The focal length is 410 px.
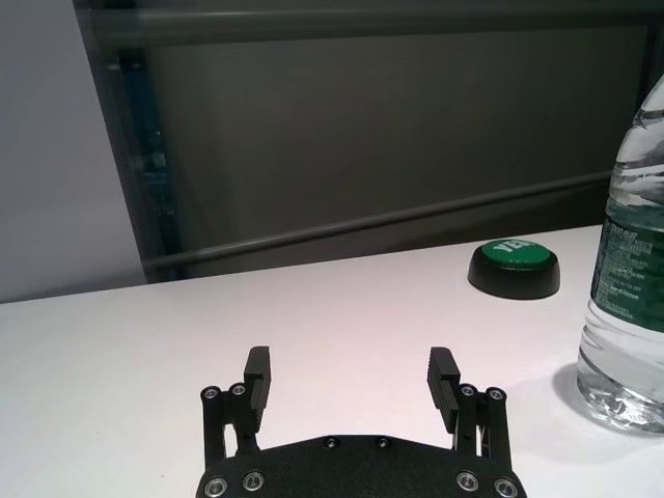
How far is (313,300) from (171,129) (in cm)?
53.1

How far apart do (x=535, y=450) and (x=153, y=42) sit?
2.603 ft

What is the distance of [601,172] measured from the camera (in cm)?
110.4

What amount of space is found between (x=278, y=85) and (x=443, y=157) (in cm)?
40.9

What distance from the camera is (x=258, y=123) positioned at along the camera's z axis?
800 millimetres

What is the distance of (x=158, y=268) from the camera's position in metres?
0.657

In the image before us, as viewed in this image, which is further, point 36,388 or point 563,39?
point 563,39

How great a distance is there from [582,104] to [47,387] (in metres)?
1.200

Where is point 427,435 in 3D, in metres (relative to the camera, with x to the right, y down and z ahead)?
(0.063, 0.113, 0.251)

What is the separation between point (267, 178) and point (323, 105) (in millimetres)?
186

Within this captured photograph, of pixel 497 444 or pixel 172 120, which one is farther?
pixel 172 120

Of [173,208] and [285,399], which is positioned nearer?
[285,399]

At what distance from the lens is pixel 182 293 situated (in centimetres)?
46.2

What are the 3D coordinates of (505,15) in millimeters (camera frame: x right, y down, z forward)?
(369, -492, 832)

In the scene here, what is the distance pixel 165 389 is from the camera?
31.2 cm

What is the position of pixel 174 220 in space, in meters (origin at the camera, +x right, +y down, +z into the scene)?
(-0.306, -0.066, 0.814)

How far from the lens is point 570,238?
1.663ft

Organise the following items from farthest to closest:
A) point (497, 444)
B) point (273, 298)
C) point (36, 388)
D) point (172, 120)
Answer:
point (172, 120), point (273, 298), point (36, 388), point (497, 444)

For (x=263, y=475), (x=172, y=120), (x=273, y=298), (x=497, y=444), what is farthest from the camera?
(x=172, y=120)

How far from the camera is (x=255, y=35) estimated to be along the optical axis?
732 mm

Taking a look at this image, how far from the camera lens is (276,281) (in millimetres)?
465

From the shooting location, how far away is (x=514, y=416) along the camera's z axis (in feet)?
0.850

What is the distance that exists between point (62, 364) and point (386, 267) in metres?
0.334
